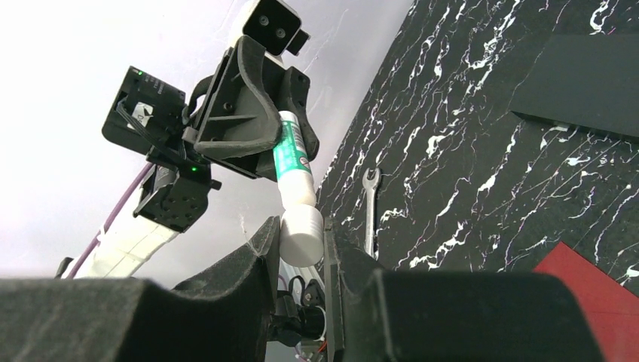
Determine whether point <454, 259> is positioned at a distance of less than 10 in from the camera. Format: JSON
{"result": false}
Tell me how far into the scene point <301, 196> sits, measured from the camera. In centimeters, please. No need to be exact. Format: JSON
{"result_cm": 15}
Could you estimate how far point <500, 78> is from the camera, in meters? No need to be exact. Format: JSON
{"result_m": 0.47}
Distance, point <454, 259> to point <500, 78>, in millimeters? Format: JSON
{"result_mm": 267}
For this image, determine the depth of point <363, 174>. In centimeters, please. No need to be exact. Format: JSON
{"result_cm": 68}
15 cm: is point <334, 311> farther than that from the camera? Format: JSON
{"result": false}
